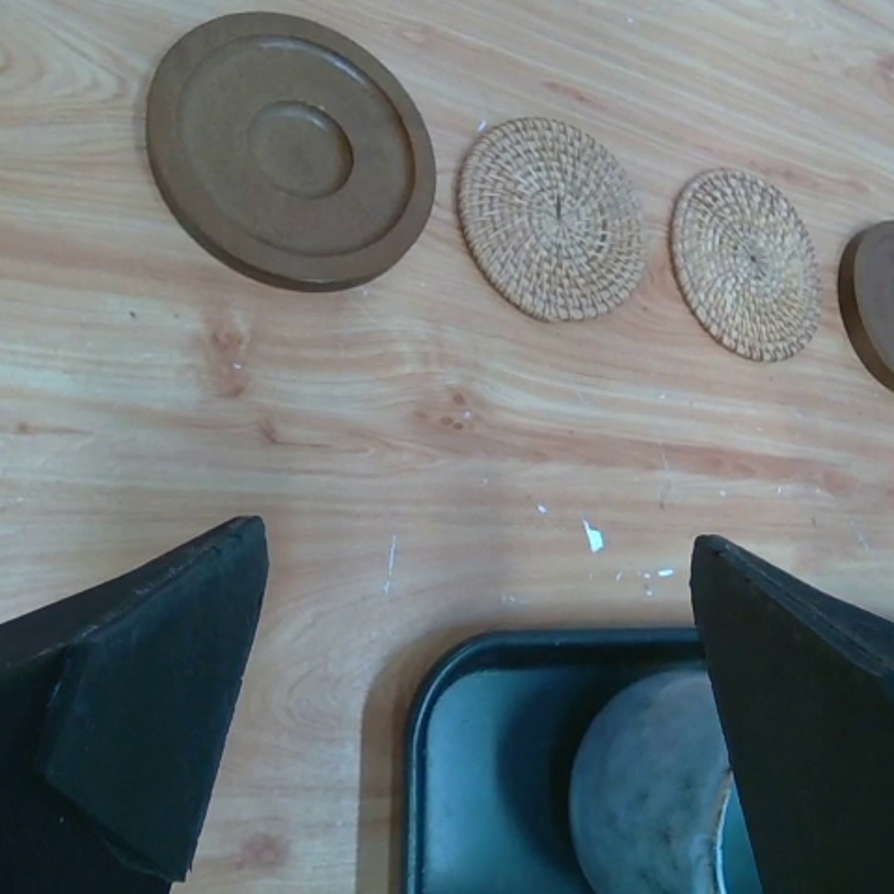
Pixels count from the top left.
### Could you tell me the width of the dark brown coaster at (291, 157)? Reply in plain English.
That'd be about 0.108m.

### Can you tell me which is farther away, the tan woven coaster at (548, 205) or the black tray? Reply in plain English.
It's the tan woven coaster.

